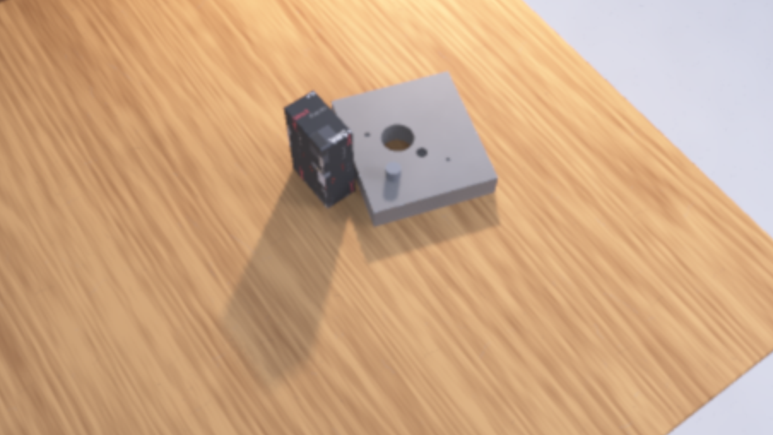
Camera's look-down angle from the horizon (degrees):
59°
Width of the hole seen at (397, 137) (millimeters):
43 mm
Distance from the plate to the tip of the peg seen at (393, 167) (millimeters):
18 mm
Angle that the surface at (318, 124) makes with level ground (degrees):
0°
